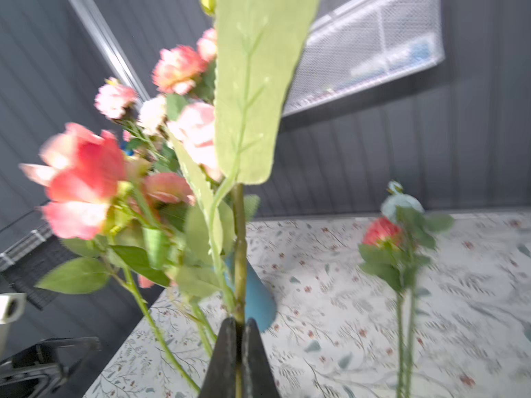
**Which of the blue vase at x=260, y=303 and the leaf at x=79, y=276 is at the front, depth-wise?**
The leaf

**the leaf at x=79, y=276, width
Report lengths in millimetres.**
30 millimetres

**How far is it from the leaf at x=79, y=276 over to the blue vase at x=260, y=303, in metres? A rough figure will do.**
0.37 metres

